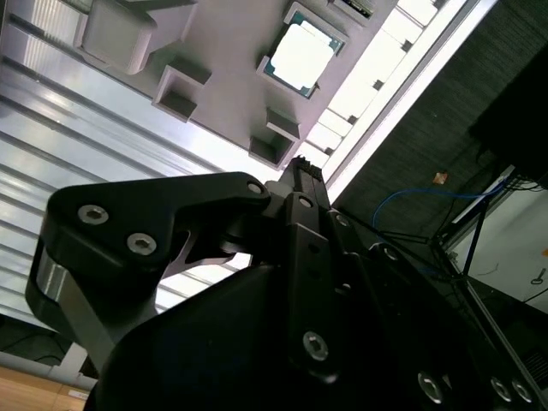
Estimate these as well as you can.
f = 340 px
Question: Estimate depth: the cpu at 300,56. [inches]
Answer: 11.2

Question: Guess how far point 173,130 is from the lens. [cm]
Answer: 34.3

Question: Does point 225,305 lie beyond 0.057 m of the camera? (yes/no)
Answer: yes

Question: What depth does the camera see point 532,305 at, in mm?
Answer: 1465

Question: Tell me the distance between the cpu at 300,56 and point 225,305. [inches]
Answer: 10.2

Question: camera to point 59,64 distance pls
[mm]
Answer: 310

